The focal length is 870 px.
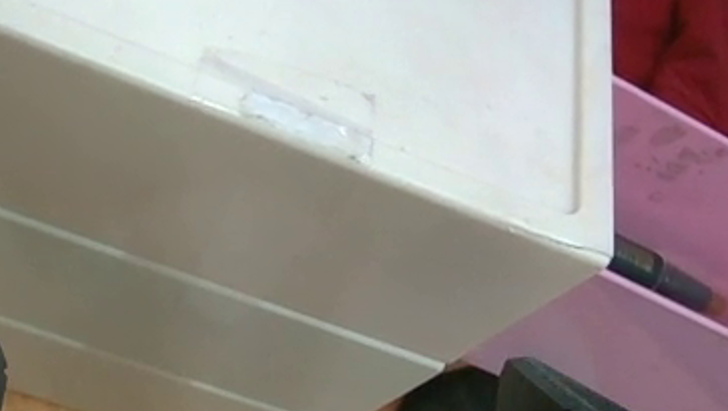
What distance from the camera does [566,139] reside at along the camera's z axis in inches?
9.44

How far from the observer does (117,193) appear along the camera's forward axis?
225 mm

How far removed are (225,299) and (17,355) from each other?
0.121 meters

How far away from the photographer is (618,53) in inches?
26.43

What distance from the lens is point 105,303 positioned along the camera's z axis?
28.0cm

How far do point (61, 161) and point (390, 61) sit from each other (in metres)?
0.088

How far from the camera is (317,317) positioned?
0.875ft

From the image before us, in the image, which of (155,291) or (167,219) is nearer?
(167,219)

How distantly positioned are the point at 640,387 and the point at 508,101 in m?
0.112

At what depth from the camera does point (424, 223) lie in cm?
21.8

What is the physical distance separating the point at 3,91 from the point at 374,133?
0.089m

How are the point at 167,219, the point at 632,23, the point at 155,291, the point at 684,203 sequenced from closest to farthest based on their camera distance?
the point at 167,219 < the point at 155,291 < the point at 684,203 < the point at 632,23

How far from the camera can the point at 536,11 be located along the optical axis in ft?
0.859

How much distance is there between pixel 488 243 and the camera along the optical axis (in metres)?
0.221

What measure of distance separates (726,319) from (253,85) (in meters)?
0.229

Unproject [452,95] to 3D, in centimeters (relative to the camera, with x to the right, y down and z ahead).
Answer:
(2.2, -2.8, 23.1)

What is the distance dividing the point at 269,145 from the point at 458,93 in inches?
2.25

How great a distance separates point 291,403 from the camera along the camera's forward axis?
1.080ft

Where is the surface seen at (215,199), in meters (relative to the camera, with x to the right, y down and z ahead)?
(-0.039, -0.001, 0.221)

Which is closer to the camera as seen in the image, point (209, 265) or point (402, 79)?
point (402, 79)

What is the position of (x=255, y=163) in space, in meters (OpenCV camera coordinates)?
(-0.027, -0.010, 0.208)

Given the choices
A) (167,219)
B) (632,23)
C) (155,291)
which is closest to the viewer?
(167,219)

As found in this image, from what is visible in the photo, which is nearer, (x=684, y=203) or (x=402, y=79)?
(x=402, y=79)
